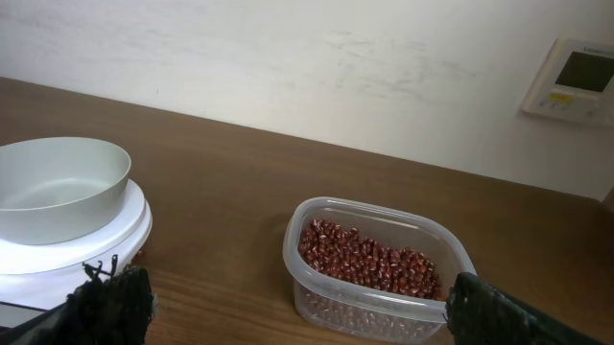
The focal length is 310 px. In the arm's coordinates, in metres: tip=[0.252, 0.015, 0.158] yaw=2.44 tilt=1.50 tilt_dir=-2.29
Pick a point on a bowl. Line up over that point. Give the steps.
Bowl: at (62, 172)
Where the gripper would land: below the image
Error right in the image ≈ -0.231 m
Error up in the image ≈ 0.205 m
Image right, in the arm's axes = (cos(yaw), sin(yaw)) = (cos(2.44), sin(2.44)) = (-0.764, 0.645)
Image up, in the arm's axes = (-sin(yaw), cos(yaw)) = (-0.645, -0.764)
Move = error right · image right + error up · image up = -0.231 · (-0.764, 0.645) + 0.205 · (-0.645, -0.764) = (0.044, -0.306) m
Goal = tip + move = (0.252, 0.015) + (0.044, -0.306) = (0.296, -0.291) m
Length of the move = √(0.044² + (-0.306)²) = 0.309 m
Lined up before the move (within 0.02 m)? 0.309 ≥ 0.02, so no
